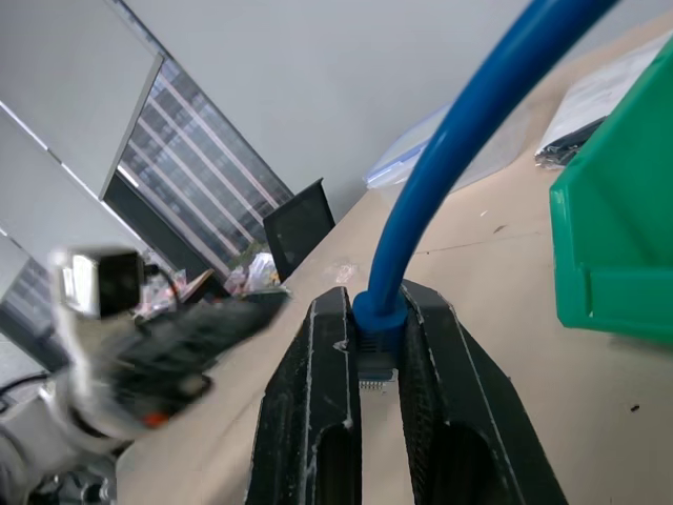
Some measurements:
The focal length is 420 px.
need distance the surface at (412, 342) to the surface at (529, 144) 42.9 cm.
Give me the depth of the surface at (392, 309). 7.9 cm.
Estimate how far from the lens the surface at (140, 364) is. 21.9 cm.
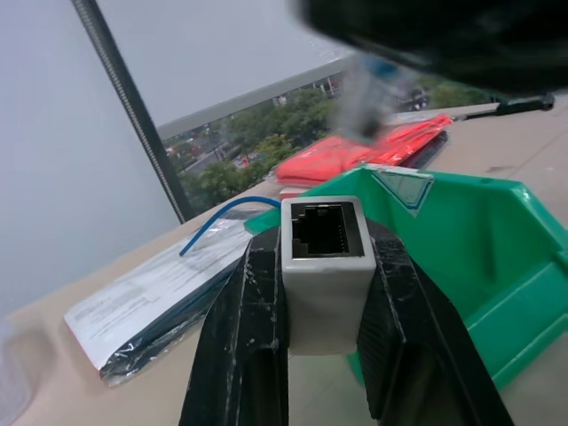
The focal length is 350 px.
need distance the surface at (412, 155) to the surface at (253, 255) 42.5 cm.
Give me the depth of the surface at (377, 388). 6.3 cm.
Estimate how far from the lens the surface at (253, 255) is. 7.2 cm.
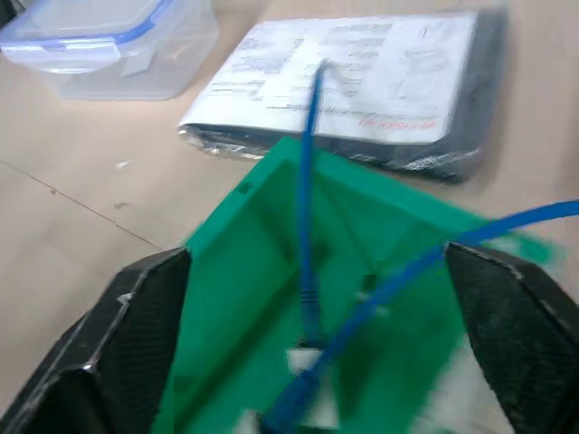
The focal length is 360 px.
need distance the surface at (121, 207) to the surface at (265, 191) 16.0 cm.
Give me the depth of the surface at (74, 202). 28.6 cm.
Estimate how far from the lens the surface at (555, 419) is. 6.1 cm.
